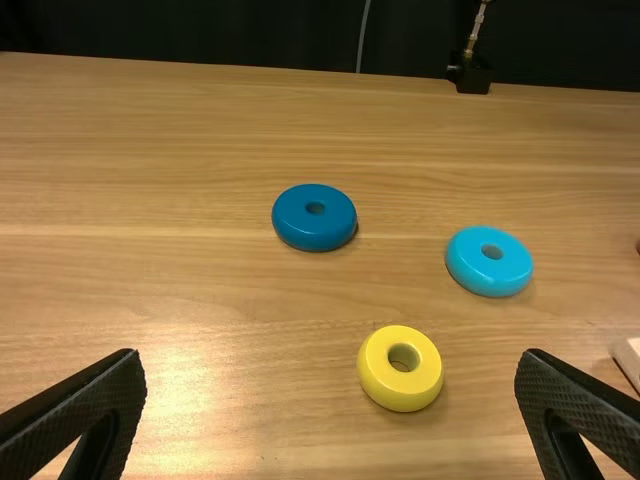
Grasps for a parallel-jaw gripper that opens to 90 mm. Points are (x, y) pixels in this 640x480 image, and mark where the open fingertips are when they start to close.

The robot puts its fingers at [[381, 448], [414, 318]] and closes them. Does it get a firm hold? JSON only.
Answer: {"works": true}

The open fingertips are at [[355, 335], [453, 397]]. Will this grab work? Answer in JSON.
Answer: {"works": true}

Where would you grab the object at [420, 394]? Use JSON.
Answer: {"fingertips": [[342, 346], [456, 404]]}

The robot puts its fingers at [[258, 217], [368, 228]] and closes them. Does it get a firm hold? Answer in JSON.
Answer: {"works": true}

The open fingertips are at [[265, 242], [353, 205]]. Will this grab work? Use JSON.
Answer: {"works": true}

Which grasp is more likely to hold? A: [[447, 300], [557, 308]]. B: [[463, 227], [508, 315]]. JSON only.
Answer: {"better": "B", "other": "slips"}

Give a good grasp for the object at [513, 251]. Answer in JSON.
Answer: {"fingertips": [[434, 242], [540, 294]]}

